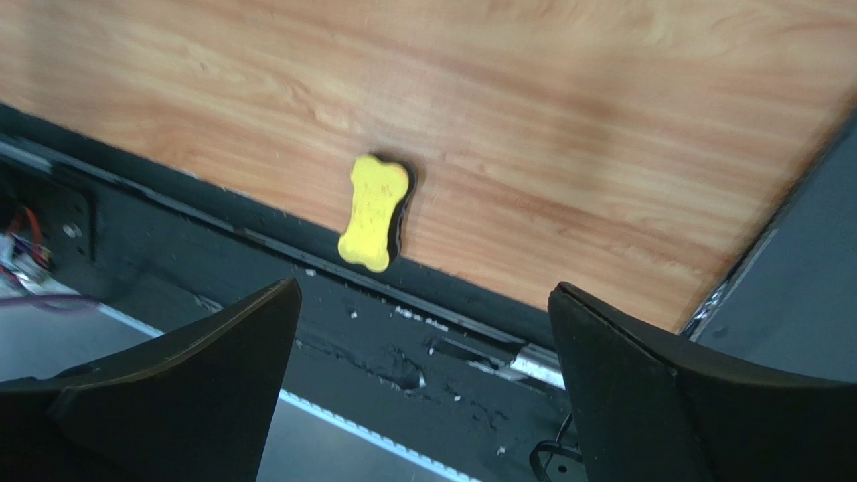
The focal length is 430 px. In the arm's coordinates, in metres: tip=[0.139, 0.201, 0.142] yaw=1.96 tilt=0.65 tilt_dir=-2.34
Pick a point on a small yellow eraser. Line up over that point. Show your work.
Small yellow eraser: at (379, 178)
Going straight down, the gripper lands at: (484, 208)
Offset right in the picture ≈ -0.062 m
Offset up in the picture ≈ 0.019 m
Picture right, in the arm's axes = (cos(yaw), sin(yaw)) = (cos(1.96), sin(1.96)) = (-0.379, 0.925)
Picture up, in the arm's axes = (-sin(yaw), cos(yaw)) = (-0.925, -0.379)
Move = offset right × picture right + offset up × picture up = -0.062 × (-0.379, 0.925) + 0.019 × (-0.925, -0.379) = (0.006, -0.065) m
Target = tip + move = (0.139, 0.201) + (0.006, -0.065) = (0.145, 0.136) m
Distance to move = √(0.006² + (-0.065)²) = 0.065 m
Lined up to begin with (within 0.02 m)? 0.065 ≥ 0.02, so no
